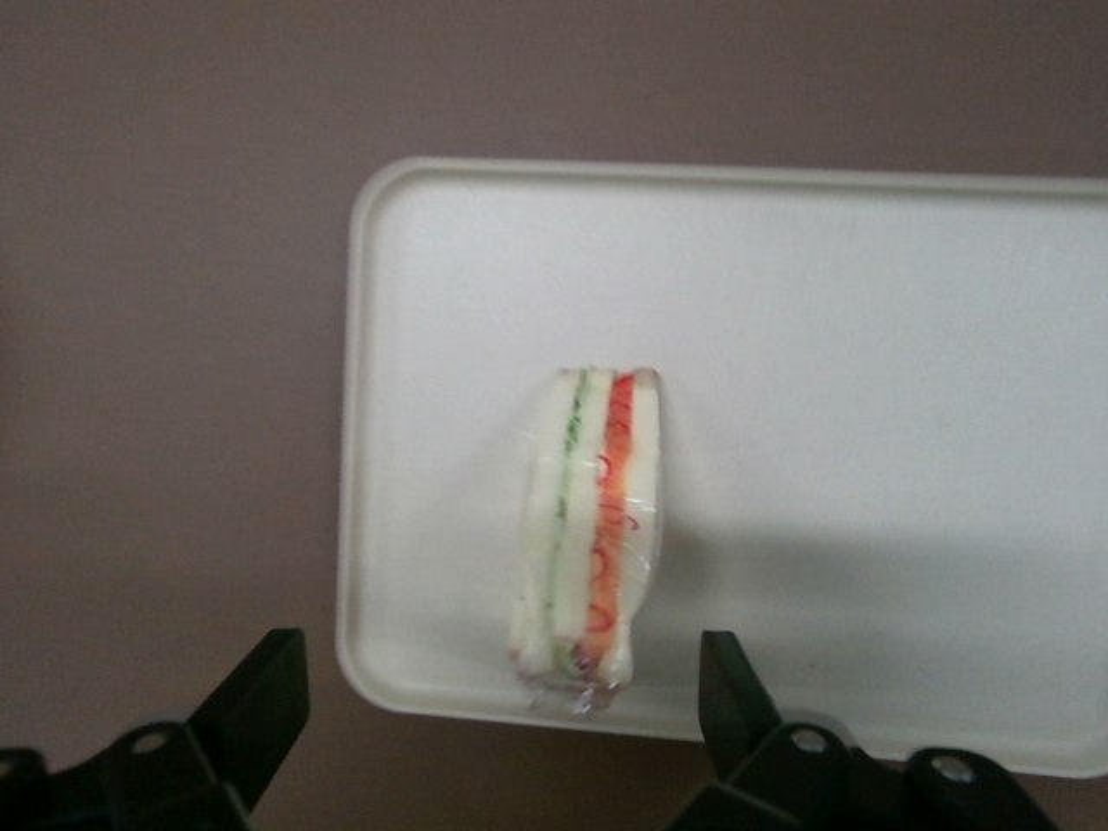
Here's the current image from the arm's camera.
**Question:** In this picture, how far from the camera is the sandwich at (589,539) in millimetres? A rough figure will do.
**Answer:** about 248 mm

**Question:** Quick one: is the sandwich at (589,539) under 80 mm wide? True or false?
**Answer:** true

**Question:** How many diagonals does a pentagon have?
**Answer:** Five diagonals

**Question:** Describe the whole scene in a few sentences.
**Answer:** A sandwich in clear plastic wrap lies on a white rectangular tray with rounded corners. The tray rests on a plain brown surface and runs out of view on the right. Two black gripper fingers reach in from the bottom of the view.

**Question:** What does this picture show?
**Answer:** It shows a plastic-wrapped sandwich with green and reddish-orange fillings on a white tray, with black gripper fingers at the bottom edge.

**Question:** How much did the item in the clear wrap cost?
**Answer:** The photo doesn't show its price, so I can't tell.

